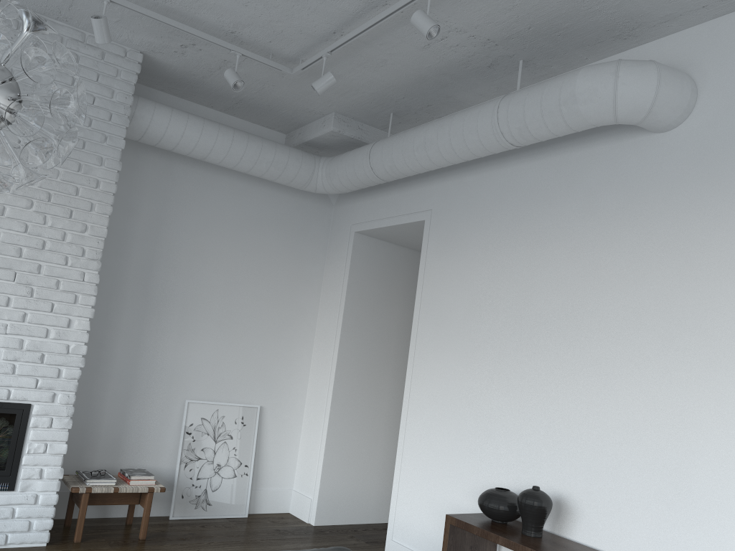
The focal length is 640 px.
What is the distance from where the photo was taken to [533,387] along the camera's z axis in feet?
11.8

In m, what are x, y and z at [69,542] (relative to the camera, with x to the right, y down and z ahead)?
(-1.87, 1.68, 4.01)

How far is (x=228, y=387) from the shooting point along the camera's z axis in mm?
5190

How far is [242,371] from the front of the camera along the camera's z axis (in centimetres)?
527

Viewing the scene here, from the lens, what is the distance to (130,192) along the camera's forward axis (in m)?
4.80

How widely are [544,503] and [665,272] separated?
4.16ft

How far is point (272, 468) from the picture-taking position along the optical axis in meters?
5.39

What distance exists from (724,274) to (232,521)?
12.7 ft

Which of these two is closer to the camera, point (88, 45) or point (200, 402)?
point (88, 45)

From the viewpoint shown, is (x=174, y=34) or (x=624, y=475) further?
(x=174, y=34)

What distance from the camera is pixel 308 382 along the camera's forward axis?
5.61 metres

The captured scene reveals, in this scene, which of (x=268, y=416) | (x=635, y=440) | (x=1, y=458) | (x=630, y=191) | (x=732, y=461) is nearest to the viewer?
(x=732, y=461)

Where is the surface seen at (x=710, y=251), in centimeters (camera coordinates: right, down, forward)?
(157, -11, 291)

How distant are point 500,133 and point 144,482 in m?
3.25

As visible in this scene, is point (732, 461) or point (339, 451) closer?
point (732, 461)

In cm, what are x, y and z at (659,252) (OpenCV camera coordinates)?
(143, -11, 311)

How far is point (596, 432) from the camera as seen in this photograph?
322cm

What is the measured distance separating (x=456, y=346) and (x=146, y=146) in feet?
9.19

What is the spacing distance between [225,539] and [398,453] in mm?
1368

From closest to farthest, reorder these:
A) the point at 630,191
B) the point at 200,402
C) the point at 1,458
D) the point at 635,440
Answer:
1. the point at 635,440
2. the point at 630,191
3. the point at 1,458
4. the point at 200,402

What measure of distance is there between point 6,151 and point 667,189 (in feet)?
9.35

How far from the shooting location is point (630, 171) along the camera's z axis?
3.33m

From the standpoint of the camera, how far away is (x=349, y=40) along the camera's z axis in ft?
11.9
